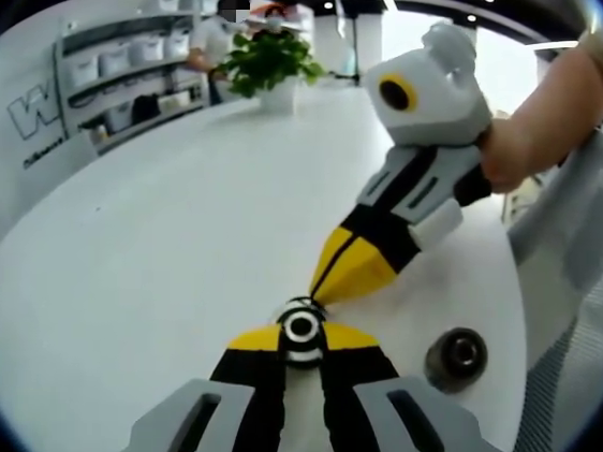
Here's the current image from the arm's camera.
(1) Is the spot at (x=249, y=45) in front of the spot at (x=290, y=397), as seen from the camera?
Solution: no
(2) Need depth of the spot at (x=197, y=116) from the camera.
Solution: 34 in
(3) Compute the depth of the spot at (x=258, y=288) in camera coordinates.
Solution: 7 in
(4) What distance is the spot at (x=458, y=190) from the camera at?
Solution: 4 in
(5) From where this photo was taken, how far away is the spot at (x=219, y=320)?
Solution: 6 in
